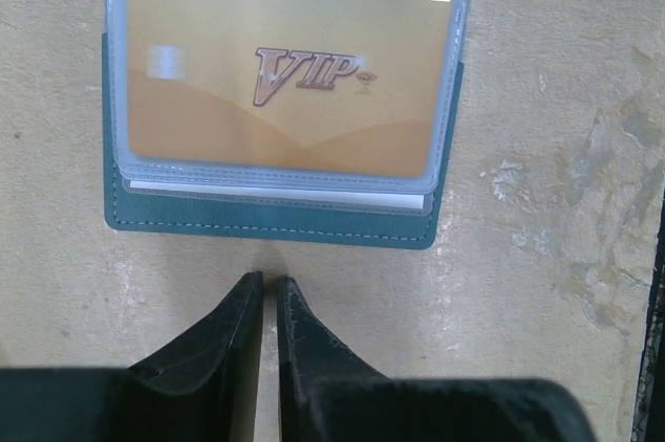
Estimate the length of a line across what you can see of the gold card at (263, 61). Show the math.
Physical span ≈ 8.5 cm
Edges: (127, 51), (440, 75)
Span in pixels = √((440 − 127)² + (75 − 51)²) = 314 px
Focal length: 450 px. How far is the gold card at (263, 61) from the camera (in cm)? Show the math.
Distance = focal length × physical span ÷ span in pixels = 450 × 8.5 ÷ 314 = 12.2 cm
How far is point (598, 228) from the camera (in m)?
0.149
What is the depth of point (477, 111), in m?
0.139
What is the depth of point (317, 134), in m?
0.127
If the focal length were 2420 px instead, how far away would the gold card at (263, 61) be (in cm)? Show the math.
Distance = focal length × physical span ÷ span in pixels = 2420 × 8.5 ÷ 314 = 65.5 cm
